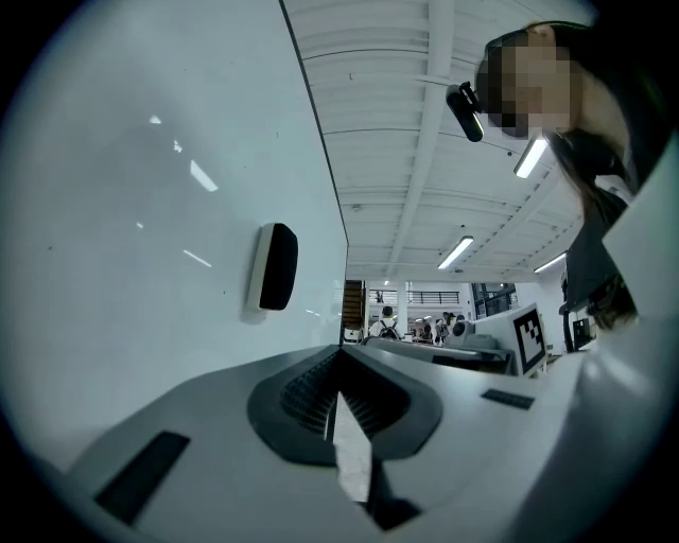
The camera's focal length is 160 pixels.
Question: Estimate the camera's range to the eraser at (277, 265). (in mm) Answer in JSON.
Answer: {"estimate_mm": 194}

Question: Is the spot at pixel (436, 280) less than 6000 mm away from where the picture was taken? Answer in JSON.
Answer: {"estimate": true}

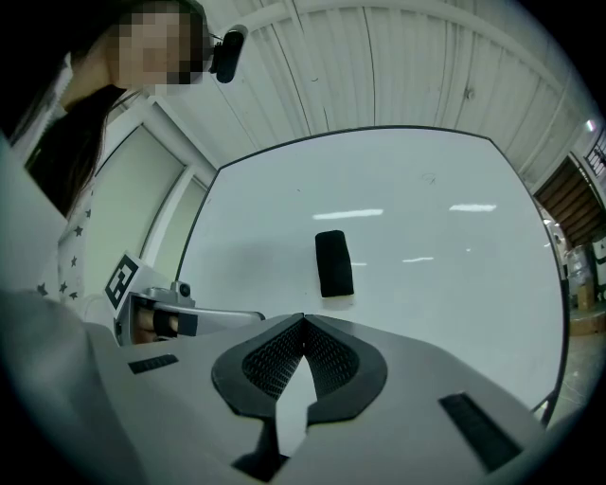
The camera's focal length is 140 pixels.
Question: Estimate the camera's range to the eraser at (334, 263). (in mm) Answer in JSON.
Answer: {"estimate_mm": 243}

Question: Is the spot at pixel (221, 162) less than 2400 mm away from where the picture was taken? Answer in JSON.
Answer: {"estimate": true}

